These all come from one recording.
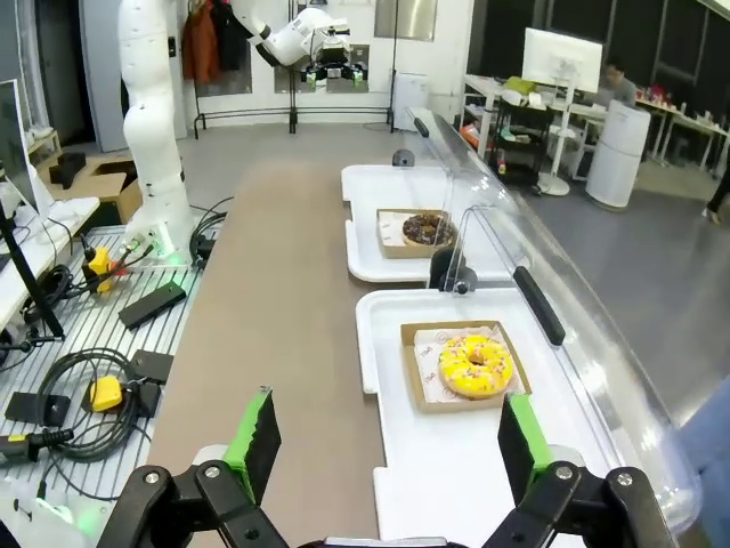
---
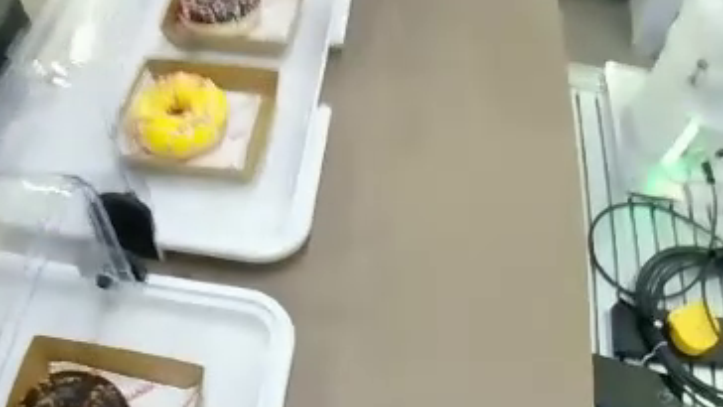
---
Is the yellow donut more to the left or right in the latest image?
Left.
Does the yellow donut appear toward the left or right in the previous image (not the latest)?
Right.
